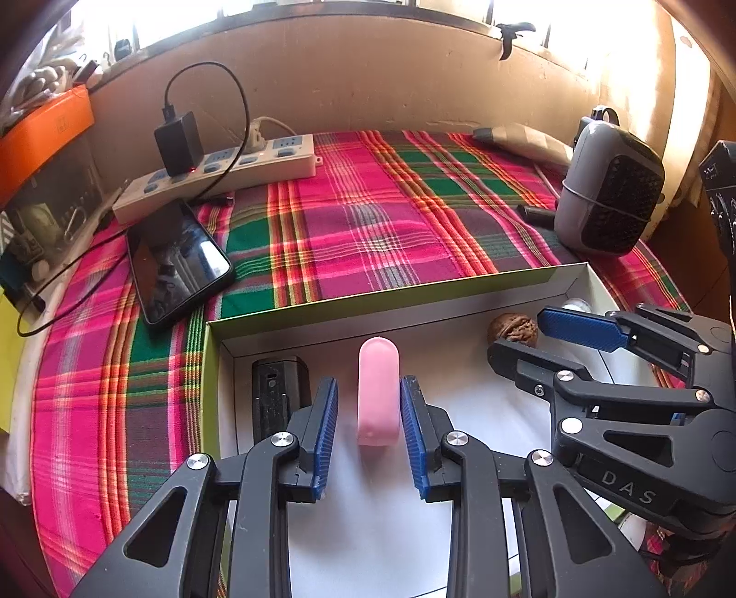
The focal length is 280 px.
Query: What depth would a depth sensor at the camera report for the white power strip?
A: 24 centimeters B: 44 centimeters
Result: A
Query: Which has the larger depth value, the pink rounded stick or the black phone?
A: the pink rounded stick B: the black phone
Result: B
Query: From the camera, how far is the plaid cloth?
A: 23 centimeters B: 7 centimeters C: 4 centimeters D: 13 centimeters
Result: A
